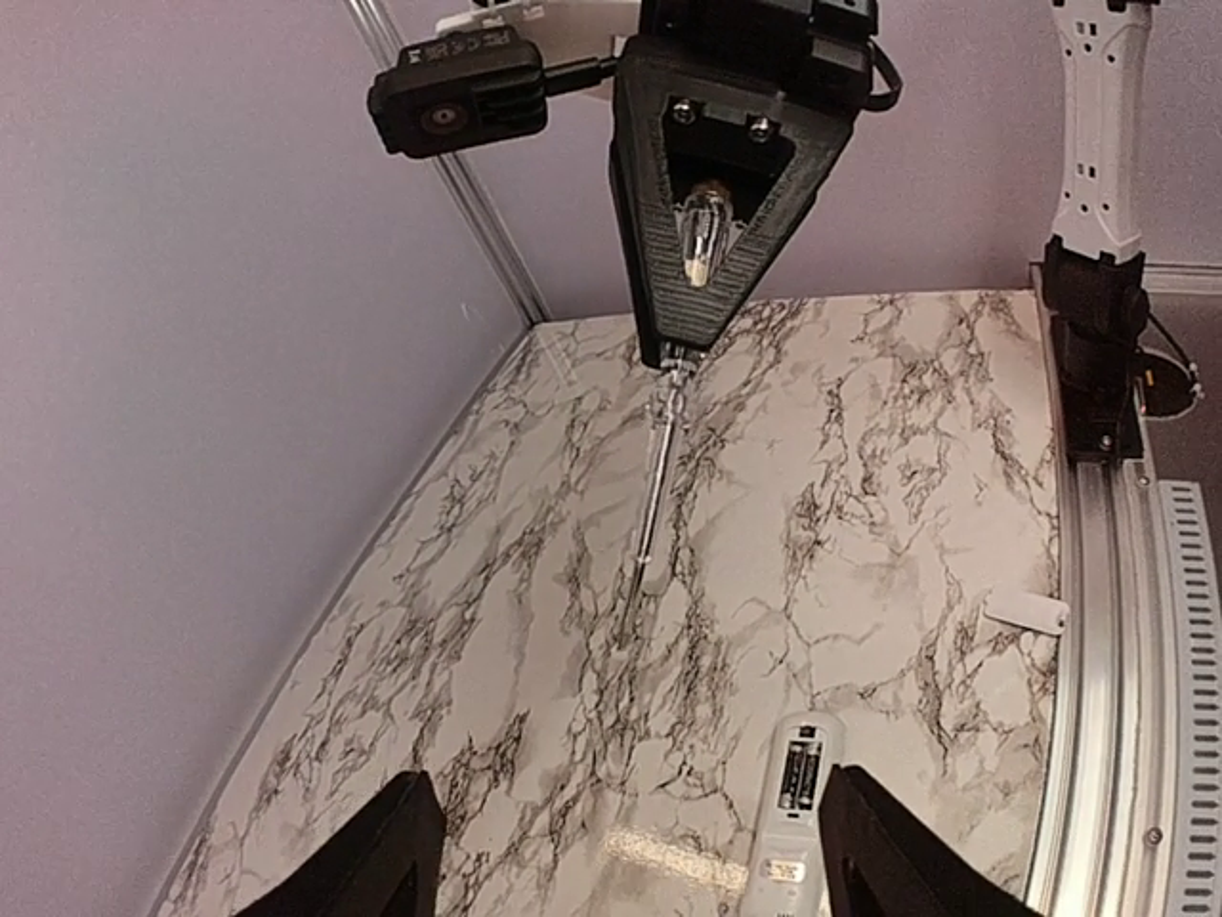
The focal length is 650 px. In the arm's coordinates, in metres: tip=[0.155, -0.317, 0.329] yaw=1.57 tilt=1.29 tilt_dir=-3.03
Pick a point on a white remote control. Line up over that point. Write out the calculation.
White remote control: pixel (808, 744)
Spot straight below the gripper: below the image
Offset right in the image ≈ 0.008 m
Offset up in the image ≈ 0.131 m
Image right, in the arm's axes = (cos(yaw), sin(yaw)) = (cos(1.57), sin(1.57)) = (0.001, 1.000)
Image up, in the arm's axes = (-sin(yaw), cos(yaw)) = (-1.000, 0.001)
Move = offset right × image right + offset up × image up = 0.008 × (0.001, 1.000) + 0.131 × (-1.000, 0.001) = (-0.131, 0.008) m
Goal = tip + move = (0.155, -0.317) + (-0.131, 0.008) = (0.024, -0.309) m
Length of the move = √((-0.131)² + 0.008²) = 0.131 m
Lined up already (within 0.02 m)? 0.131 ≥ 0.02, so no
